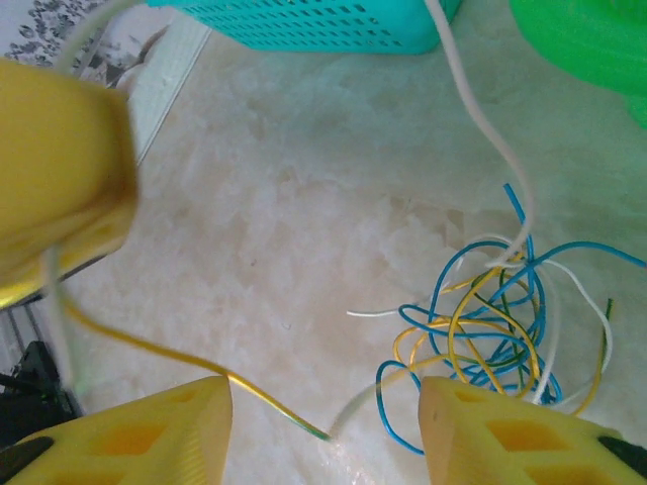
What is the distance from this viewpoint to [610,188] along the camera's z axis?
174 millimetres

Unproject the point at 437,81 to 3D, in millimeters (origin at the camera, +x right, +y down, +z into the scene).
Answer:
(70, -102, 243)

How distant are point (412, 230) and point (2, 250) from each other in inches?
7.76

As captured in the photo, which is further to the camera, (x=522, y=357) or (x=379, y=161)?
(x=379, y=161)

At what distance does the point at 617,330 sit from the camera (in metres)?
0.158

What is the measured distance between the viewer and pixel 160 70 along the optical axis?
400 mm

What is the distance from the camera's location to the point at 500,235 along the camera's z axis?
19.5 centimetres

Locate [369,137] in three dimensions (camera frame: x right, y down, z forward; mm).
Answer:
(30, -71, 259)

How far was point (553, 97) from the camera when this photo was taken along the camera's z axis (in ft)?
0.657

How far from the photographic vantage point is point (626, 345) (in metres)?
0.155

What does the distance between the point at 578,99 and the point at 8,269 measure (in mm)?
231

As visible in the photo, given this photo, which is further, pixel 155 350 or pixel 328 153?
pixel 155 350

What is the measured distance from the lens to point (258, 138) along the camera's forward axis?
1.062 ft

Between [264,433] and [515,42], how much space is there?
26.8 cm

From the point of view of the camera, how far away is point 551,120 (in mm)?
197

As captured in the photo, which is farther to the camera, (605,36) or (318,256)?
(318,256)

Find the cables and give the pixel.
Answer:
(485,333)

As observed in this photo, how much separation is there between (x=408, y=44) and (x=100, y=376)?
14.11 inches
